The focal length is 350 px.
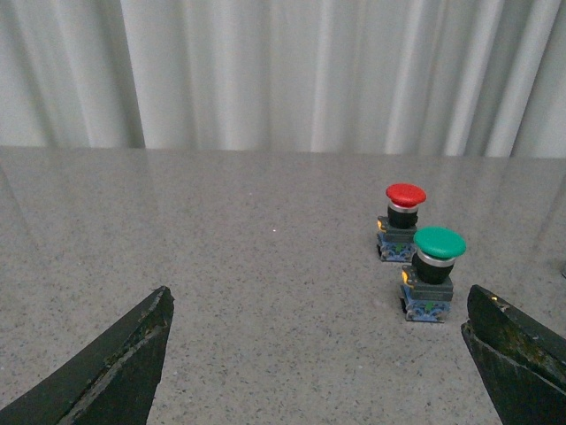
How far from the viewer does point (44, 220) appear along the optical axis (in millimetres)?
428

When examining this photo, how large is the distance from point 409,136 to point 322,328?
485 millimetres

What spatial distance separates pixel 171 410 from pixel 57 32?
0.622 m

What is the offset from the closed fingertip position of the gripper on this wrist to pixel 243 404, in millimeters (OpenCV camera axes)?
(-34, 99, 124)

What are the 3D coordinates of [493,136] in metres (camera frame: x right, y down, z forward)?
(0.394, -0.151, 0.655)

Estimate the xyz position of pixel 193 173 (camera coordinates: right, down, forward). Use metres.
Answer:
(-0.142, -0.069, 0.559)

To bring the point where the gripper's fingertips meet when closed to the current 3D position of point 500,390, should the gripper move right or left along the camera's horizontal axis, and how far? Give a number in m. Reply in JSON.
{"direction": "right", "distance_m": 0.044}

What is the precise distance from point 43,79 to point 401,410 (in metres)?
0.738

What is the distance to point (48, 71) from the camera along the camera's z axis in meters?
0.614

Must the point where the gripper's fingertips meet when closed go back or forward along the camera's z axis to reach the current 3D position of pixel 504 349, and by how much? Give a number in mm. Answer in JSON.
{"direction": "back", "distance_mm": 19}

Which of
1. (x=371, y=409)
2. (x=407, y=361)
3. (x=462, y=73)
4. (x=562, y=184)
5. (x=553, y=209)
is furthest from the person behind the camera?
(x=462, y=73)

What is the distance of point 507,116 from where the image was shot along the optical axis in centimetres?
62.8

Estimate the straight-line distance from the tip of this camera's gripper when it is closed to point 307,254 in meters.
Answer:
0.272

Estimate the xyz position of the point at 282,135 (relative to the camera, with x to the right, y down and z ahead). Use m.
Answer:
(0.000, -0.158, 0.675)

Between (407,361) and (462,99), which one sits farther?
(462,99)

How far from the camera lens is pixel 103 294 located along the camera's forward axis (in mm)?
315

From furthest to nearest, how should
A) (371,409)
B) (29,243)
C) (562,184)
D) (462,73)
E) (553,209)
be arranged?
(462,73)
(562,184)
(553,209)
(29,243)
(371,409)

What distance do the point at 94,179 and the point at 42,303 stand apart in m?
0.280

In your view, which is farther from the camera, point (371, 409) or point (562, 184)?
point (562, 184)

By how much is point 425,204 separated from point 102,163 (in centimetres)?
52.1

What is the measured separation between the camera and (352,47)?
0.586 metres

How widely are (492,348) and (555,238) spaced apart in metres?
0.420

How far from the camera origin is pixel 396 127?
2.096 ft

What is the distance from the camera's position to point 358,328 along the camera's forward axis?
11.17 inches

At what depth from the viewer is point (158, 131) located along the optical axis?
0.655 meters

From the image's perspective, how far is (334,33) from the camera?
0.565 m

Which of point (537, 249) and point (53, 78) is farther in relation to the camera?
point (53, 78)
